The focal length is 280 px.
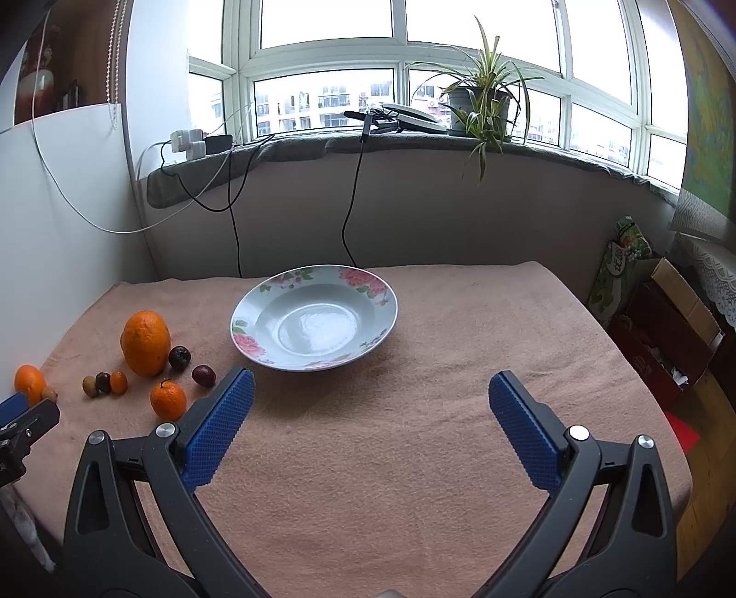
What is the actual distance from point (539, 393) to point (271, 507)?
23.9 centimetres

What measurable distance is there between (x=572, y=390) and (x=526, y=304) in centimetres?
14.4

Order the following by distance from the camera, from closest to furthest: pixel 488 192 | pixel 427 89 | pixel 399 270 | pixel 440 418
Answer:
pixel 440 418, pixel 399 270, pixel 488 192, pixel 427 89

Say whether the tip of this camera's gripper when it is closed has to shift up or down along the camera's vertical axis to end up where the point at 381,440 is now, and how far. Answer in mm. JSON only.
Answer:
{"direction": "down", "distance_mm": 77}

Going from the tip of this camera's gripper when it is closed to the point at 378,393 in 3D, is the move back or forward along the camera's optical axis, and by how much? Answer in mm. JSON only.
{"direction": "forward", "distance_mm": 105}

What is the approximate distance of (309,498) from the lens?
15.0 cm

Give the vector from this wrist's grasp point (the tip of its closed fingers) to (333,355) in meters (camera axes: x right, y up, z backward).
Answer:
(-0.035, -0.025, -0.130)

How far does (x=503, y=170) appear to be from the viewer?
47.5cm

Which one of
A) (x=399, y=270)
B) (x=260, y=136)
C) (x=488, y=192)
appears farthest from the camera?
(x=260, y=136)

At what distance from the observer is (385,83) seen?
1.004 meters

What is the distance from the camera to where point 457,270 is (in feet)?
1.348

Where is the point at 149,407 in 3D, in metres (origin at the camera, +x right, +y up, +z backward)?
(-0.223, -0.118, -0.203)

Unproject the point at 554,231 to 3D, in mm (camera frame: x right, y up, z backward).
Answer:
(428, 137, -547)

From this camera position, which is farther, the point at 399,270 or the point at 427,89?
the point at 427,89

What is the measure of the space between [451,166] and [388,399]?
42.7cm

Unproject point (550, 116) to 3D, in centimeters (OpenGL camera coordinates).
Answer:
(95.7, 91.9, -105.9)

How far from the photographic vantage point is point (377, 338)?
25.3 cm

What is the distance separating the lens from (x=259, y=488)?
0.154 m

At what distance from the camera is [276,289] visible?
13.31 inches

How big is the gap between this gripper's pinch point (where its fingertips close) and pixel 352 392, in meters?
0.120

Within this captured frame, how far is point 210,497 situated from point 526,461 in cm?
20.7

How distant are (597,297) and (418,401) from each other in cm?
72.7

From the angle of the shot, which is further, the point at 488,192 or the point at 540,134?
the point at 540,134

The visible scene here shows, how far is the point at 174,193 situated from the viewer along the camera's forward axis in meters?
0.463

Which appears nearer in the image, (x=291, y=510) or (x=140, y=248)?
(x=291, y=510)

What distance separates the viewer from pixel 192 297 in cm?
36.9

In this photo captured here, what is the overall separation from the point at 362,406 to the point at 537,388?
162 millimetres
